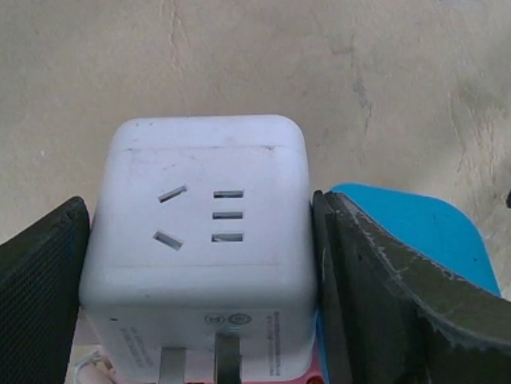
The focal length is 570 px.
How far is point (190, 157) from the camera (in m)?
0.151
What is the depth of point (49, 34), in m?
0.247
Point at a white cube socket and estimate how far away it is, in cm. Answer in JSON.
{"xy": [198, 263], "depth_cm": 13.0}
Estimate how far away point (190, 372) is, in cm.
15.0
